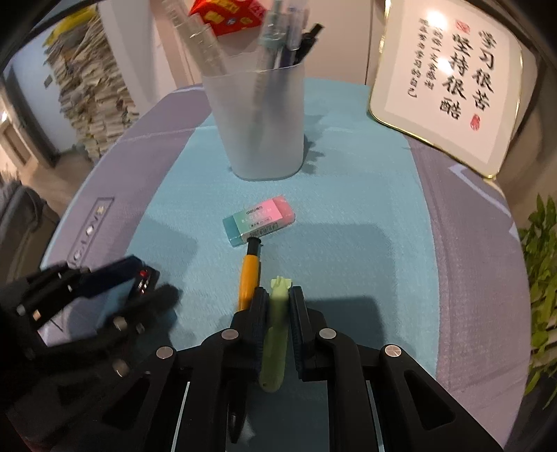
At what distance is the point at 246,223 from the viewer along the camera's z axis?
0.14 m

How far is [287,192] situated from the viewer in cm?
16.8

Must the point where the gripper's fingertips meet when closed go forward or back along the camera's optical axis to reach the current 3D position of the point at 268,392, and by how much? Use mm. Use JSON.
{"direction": "back", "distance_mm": 32}

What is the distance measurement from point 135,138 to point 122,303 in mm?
253

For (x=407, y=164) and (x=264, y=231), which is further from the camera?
(x=407, y=164)

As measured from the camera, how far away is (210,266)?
0.14 meters

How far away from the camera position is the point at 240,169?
0.17m

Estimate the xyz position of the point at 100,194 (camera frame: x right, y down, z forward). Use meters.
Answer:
(-0.219, -0.054, 0.197)

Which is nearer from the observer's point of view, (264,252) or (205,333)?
(205,333)

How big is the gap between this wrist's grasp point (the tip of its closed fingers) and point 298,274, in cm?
1.9

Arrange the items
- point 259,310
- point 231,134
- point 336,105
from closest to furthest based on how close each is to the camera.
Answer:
1. point 259,310
2. point 231,134
3. point 336,105

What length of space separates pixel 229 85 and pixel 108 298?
0.18 metres

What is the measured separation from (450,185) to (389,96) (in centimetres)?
12.4

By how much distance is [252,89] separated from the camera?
0.344ft

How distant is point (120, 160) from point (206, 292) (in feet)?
0.79

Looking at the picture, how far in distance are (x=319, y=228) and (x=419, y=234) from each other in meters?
0.08

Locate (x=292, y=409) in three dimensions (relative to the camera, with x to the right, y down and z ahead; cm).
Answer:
(0.9, 9.7, 9.2)

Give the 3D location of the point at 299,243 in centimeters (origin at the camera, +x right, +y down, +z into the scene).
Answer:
(1.5, 0.4, 14.5)

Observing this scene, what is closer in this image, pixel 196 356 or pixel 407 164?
pixel 196 356

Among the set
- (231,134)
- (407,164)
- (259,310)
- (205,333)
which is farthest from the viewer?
(407,164)

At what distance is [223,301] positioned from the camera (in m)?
0.13

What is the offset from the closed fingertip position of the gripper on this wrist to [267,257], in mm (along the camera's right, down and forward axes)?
(-7, -23, 12)

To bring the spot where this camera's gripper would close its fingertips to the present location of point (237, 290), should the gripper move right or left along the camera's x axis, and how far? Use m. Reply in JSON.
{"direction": "left", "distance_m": 0.026}

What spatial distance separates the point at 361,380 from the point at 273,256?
0.10 m

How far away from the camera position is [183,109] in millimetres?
274

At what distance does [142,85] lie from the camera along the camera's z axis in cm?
47.0

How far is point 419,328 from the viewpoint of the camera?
10.7cm
